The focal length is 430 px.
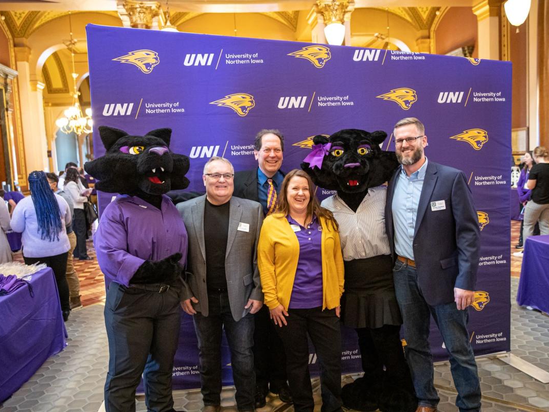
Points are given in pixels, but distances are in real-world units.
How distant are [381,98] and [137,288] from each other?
2.20 m

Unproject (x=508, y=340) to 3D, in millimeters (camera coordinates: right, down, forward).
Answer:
(1908, 1092, 3469)

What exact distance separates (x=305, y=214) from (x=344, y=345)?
133 cm

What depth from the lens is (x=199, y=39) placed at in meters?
2.99

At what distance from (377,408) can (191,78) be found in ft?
8.39

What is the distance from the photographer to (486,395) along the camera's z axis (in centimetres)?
291

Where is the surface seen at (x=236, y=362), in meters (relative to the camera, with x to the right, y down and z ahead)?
(-0.23, 0.97, 2.65)

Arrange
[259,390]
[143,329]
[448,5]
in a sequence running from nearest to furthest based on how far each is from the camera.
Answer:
[143,329], [259,390], [448,5]

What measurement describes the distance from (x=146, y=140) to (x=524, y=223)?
18.8 ft

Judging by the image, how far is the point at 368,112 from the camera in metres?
3.24

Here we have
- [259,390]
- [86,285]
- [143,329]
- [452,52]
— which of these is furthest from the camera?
[452,52]

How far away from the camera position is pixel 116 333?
2.29 m

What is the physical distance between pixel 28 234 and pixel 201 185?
215 cm

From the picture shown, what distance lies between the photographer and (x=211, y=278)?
258 centimetres

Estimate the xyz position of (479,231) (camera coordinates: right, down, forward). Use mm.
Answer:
(1120, 139, 2328)

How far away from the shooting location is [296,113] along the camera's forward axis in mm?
3178

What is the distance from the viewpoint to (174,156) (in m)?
2.48

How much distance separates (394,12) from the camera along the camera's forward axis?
12.8 meters

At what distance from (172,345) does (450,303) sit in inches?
63.6

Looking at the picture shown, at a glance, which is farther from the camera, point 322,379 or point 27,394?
point 27,394

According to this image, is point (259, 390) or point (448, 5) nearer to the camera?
point (259, 390)

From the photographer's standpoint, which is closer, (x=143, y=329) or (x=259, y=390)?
(x=143, y=329)

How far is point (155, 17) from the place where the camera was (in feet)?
27.1
